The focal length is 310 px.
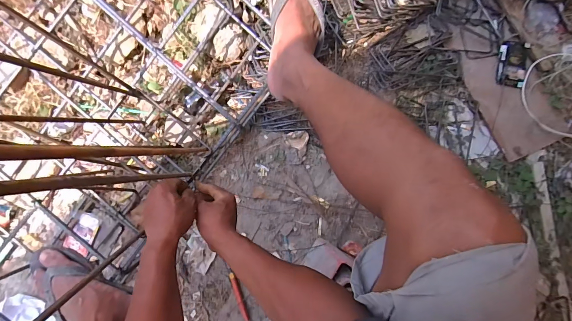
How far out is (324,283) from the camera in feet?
1.29

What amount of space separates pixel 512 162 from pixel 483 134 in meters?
0.11

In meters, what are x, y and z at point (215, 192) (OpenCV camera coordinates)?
(-0.130, 0.059, 0.579)

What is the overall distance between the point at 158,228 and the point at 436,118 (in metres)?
0.72

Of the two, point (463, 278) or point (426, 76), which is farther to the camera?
point (426, 76)

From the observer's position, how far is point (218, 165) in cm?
81.9

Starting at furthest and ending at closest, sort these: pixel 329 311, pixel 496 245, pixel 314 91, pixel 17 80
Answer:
pixel 17 80
pixel 314 91
pixel 329 311
pixel 496 245

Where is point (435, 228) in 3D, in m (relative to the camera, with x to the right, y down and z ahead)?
(0.122, 0.056, 0.256)

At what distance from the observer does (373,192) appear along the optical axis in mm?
336

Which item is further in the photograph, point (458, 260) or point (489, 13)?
point (489, 13)

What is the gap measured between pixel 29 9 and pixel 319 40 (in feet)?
2.32

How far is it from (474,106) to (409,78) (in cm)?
17.7

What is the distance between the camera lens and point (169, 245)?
1.504 feet

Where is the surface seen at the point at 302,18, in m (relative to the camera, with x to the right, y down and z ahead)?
(0.029, -0.245, 0.538)

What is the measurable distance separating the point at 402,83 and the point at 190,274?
2.417 ft

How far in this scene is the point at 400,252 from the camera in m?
0.29

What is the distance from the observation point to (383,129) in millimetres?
352

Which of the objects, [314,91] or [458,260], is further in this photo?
[314,91]

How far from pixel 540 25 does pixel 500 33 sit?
0.11 m

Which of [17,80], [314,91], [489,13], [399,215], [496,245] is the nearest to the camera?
[496,245]

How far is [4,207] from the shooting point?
2.510 feet

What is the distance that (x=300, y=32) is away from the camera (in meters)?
0.52

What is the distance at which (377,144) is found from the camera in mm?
346
